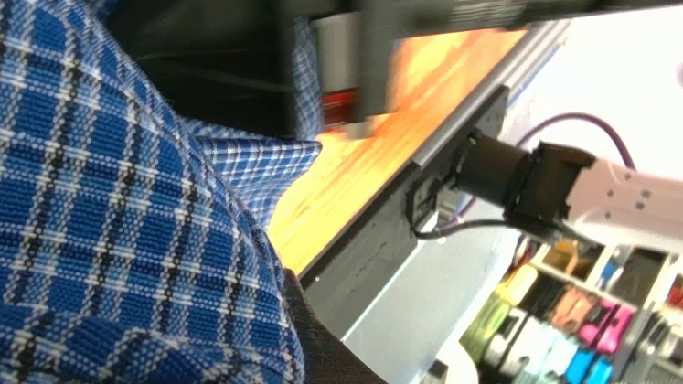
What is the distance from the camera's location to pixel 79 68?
0.094m

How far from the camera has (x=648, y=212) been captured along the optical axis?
18.86 inches

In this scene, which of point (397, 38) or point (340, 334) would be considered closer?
point (397, 38)

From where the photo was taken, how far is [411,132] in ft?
1.713

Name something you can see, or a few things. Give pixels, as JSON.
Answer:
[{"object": "orange worktop", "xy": [357, 152]}]

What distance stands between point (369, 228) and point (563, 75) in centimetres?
49.4

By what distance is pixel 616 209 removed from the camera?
1.646 ft

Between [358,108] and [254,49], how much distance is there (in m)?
0.034

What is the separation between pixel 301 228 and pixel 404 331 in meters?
0.374

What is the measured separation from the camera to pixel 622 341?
410.3cm

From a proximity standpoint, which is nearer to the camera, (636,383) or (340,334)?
(340,334)

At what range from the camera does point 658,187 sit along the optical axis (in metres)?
0.481

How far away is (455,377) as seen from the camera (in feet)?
3.516

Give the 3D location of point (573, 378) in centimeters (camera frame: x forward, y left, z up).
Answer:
(399.6, -148.2, -121.2)

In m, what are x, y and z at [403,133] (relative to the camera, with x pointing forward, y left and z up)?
(0.509, -0.050, 0.048)

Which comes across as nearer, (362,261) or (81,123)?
(81,123)

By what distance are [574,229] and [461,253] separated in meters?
0.293

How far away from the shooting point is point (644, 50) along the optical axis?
782mm
